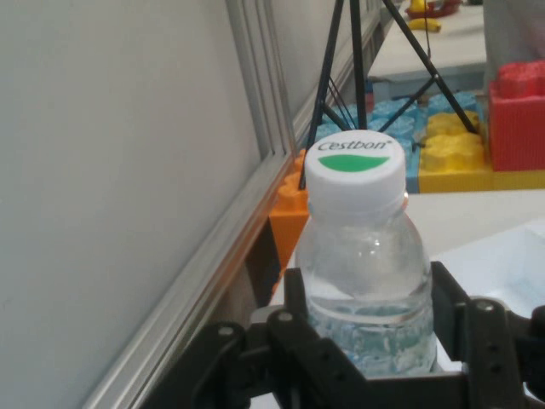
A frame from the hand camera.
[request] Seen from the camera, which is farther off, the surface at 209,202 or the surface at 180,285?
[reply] The surface at 209,202.
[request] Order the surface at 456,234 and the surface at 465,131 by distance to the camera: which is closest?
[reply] The surface at 456,234.
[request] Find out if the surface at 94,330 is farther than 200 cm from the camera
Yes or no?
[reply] No.
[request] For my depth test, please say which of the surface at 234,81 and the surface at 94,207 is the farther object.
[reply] The surface at 234,81.
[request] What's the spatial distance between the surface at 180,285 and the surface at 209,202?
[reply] Approximately 21.1 cm.
